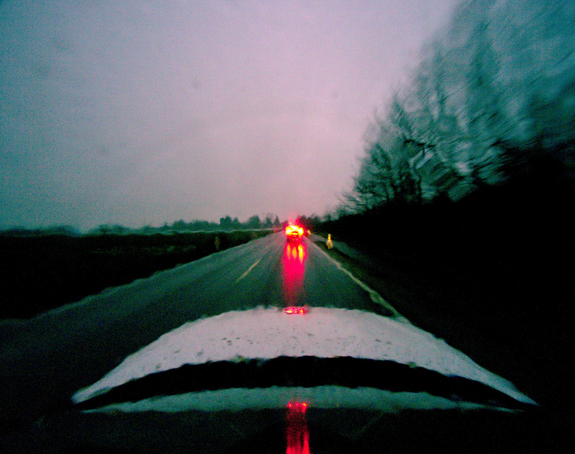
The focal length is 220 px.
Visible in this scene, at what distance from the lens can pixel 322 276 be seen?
6515 millimetres

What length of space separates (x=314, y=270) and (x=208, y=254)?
31.4 ft

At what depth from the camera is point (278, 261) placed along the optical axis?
31.0 feet

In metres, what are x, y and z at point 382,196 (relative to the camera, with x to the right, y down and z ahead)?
(8.64, -2.70, 20.36)

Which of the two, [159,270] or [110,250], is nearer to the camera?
[159,270]

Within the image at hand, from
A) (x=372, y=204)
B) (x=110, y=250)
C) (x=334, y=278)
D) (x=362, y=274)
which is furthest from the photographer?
(x=110, y=250)

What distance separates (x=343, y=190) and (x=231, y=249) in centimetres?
2068

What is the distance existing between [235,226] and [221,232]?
5.97 m

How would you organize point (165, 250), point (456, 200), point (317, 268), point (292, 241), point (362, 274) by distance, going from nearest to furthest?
point (362, 274) → point (317, 268) → point (456, 200) → point (292, 241) → point (165, 250)

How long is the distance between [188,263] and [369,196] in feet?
55.5

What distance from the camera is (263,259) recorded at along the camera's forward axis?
1036cm

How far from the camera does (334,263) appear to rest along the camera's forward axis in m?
9.27

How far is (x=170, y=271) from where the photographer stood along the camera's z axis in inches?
339

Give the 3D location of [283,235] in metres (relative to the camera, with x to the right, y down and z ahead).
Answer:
(-0.83, 1.03, 22.69)

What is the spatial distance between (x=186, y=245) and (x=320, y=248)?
27.3 meters

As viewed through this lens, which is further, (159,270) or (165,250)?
(165,250)

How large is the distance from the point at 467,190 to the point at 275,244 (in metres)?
14.0

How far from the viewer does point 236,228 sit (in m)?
34.7

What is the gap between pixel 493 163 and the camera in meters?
7.67

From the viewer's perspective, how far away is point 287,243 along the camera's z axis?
22.6 meters

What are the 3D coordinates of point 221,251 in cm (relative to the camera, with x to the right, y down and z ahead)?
(-531, 190, 1637)

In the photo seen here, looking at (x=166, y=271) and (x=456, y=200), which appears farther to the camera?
(x=456, y=200)

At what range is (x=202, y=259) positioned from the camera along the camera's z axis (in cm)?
1157
